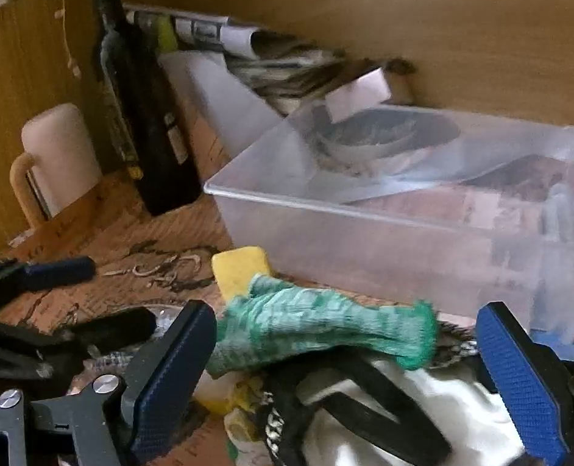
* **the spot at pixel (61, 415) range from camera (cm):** 7
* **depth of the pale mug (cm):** 36
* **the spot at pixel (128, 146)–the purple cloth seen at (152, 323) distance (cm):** No purple cloth visible.
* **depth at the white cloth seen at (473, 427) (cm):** 12
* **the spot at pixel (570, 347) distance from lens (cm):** 17
